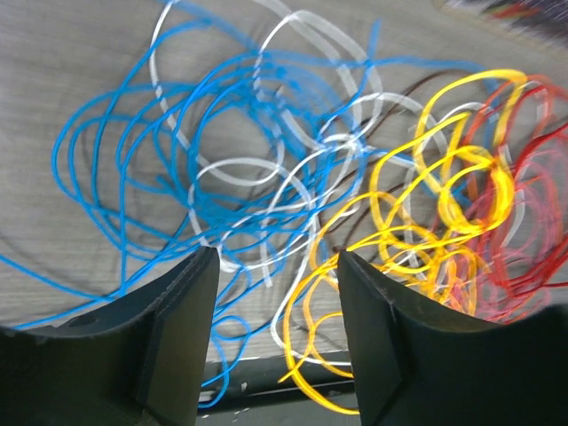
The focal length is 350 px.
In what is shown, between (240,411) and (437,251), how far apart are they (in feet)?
0.606

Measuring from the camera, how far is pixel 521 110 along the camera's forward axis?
0.867 ft

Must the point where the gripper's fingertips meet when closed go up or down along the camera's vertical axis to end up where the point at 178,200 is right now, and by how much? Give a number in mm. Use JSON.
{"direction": "up", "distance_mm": 26}

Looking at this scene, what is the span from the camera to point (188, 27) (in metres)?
0.165

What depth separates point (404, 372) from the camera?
2.73 inches

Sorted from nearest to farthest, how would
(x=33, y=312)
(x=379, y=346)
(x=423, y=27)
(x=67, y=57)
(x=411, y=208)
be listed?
(x=379, y=346), (x=67, y=57), (x=33, y=312), (x=423, y=27), (x=411, y=208)

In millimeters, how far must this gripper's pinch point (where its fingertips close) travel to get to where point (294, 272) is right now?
82

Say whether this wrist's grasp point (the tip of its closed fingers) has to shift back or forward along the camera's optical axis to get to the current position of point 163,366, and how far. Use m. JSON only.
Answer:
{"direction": "back", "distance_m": 0.069}

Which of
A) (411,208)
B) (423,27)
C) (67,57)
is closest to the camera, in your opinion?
(67,57)

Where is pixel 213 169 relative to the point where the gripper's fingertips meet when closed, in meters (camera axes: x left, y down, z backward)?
(0.035, -0.043, -0.038)

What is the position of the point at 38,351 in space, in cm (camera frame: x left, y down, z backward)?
(3.1, 1.7, -4.3)

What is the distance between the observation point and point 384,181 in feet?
0.767

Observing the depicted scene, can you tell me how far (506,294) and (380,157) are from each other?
20.7 cm

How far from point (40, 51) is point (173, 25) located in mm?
58

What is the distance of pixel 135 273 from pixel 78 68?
10.4cm

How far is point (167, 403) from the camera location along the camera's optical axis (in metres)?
0.084

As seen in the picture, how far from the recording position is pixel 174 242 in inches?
7.55

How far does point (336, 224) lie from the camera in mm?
229

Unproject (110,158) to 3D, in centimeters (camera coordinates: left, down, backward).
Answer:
(8.5, -2.8, -16.9)

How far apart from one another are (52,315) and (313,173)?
0.525 feet

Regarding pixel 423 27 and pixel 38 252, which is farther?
pixel 423 27

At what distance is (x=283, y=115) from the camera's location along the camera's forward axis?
0.193m

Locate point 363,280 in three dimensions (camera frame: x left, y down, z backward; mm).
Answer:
(-24, 20, -104)

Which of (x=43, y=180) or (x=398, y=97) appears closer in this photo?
(x=43, y=180)

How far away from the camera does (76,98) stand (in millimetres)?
157

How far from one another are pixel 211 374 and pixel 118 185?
0.138 metres

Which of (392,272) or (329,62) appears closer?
(329,62)
